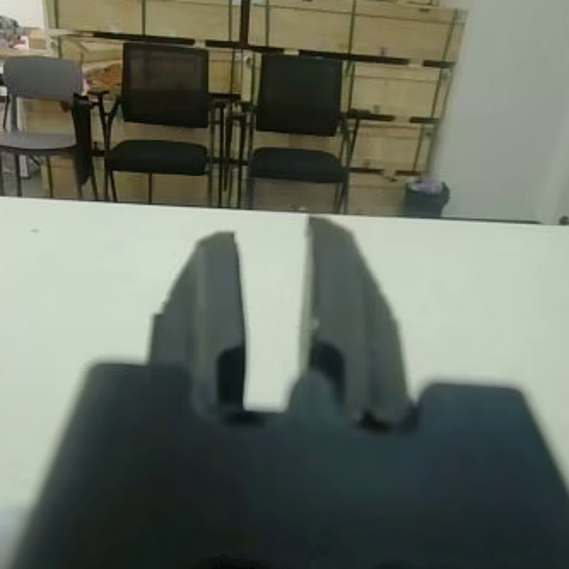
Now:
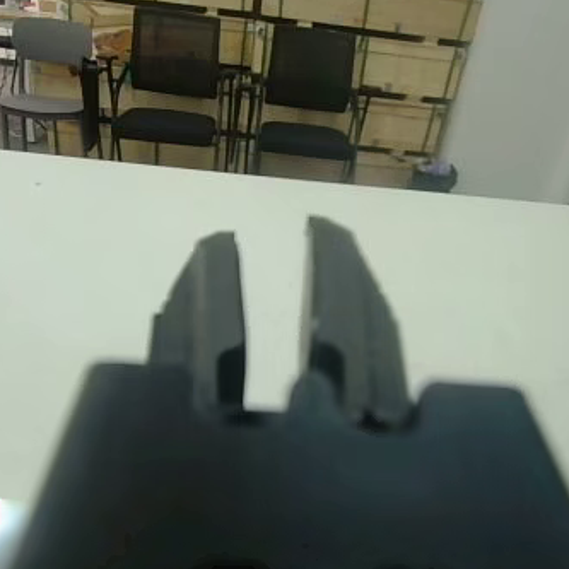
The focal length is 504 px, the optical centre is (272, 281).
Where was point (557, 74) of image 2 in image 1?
[542, 90]
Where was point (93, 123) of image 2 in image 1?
[86, 157]
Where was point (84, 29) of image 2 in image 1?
[74, 65]
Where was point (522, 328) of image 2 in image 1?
[533, 362]
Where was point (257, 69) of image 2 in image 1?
[246, 97]
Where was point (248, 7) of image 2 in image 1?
[235, 38]
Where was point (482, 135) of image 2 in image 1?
[472, 152]
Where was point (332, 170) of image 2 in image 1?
[324, 192]
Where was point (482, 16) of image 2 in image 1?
[465, 36]
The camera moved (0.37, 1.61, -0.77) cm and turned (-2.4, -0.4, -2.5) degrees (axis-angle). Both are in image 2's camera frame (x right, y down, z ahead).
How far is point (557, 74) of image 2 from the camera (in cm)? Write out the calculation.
Match in image 1: (542, 90)
Lens distortion: small
Without the rotation = (542, 90) rotated by (2.4, 0.4, 2.5) degrees = (560, 77)
Shift in x = 560 - 557 = 3 px, too small to triangulate
Estimated depth ~ 246.3 cm
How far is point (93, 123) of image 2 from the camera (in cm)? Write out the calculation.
Match in image 1: (86, 157)
Lens distortion: small
Without the rotation = (86, 157) rotated by (2.4, 0.4, 2.5) degrees = (94, 127)
Shift in y = 127 - 123 = 4 px, too small to triangulate
Estimated depth ~ 217.8 cm
